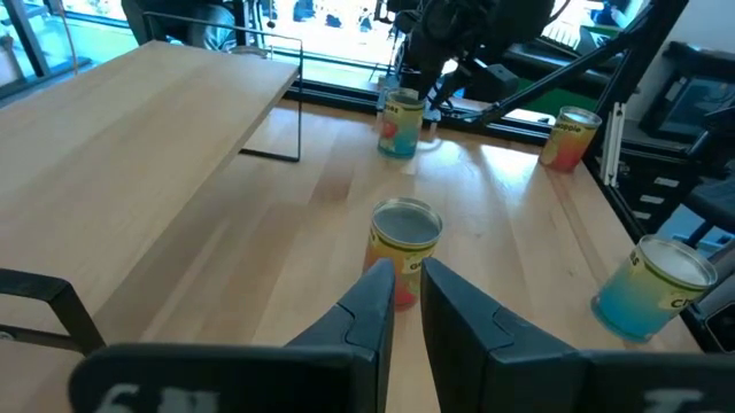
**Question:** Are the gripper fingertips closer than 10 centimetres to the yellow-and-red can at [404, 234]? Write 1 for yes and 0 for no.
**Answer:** 0

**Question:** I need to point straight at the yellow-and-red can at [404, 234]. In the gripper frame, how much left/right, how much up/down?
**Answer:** right: 1.9 centimetres, then down: 7.9 centimetres

